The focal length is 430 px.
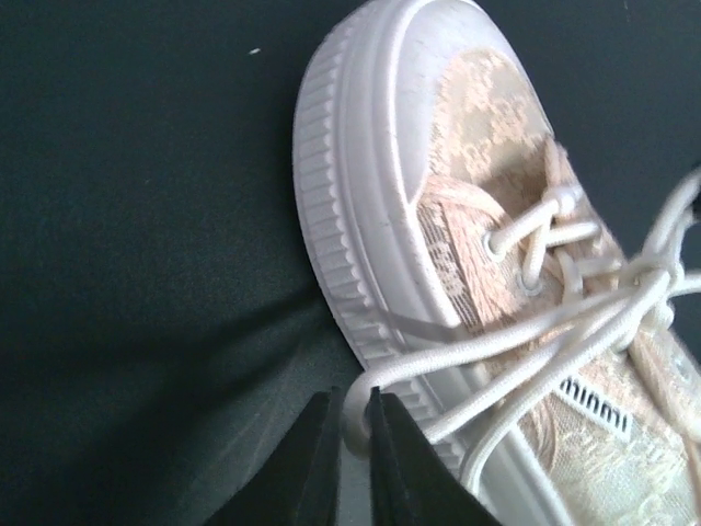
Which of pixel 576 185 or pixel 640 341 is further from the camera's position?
pixel 576 185

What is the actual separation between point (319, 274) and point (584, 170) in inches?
7.77

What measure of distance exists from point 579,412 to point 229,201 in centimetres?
11.6

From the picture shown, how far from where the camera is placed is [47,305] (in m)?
0.103

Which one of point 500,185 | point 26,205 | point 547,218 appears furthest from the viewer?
point 500,185

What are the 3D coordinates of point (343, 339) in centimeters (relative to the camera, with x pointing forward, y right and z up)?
(14.4, -0.3, -2.4)

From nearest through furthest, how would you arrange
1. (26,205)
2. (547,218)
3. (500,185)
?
(26,205) < (547,218) < (500,185)

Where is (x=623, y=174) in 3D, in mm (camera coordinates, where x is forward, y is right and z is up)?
(279, 178, 60)

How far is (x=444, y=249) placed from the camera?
0.373ft

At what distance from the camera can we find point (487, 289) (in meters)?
0.116

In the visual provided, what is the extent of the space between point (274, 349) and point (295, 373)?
10mm

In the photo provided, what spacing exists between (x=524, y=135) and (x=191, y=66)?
0.369 feet

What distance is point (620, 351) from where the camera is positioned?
122 mm

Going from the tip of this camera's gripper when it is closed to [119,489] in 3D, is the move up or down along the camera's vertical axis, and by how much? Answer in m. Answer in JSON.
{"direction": "down", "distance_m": 0.021}

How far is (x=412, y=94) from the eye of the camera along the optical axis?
115 millimetres

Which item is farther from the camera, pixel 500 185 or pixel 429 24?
pixel 500 185

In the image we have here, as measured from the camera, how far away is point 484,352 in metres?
0.111

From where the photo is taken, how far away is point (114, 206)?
0.115 metres

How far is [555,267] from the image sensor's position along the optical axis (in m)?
0.126

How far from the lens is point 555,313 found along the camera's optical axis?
11.9cm

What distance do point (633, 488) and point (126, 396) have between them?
0.134 meters

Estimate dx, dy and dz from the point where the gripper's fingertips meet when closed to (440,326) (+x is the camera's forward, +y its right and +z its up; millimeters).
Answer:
(19, 23, 17)

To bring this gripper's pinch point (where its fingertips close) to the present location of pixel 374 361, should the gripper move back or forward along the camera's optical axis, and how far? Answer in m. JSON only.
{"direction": "forward", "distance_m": 0.039}

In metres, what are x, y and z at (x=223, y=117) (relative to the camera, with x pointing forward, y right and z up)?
(0.138, -0.041, 0.048)

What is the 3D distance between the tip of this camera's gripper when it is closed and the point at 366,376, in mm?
9

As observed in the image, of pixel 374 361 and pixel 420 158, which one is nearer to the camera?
pixel 420 158
